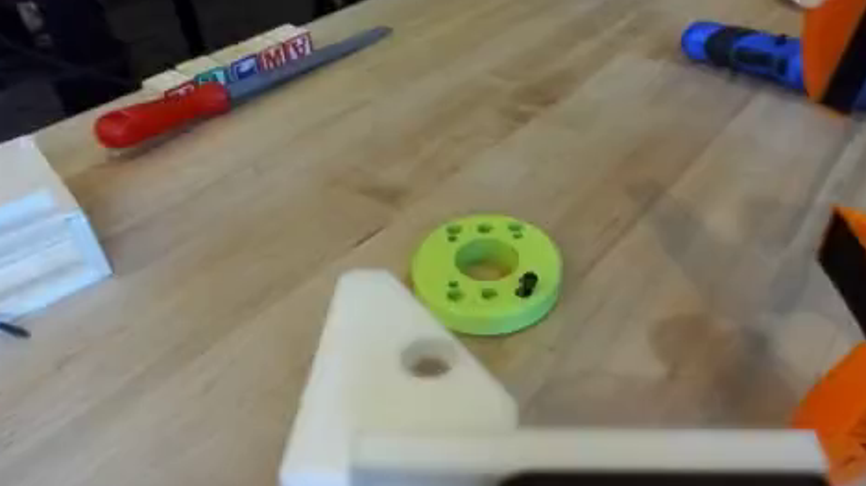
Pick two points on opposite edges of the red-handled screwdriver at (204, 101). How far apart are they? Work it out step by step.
Real size ≈ 22.5 cm
Edges: (96, 136), (337, 60)
Size in pixels = √((337 - 96)² + (136 - 60)²) = 253 px
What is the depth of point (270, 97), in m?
0.597
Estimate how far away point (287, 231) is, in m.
0.448
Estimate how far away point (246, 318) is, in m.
0.385
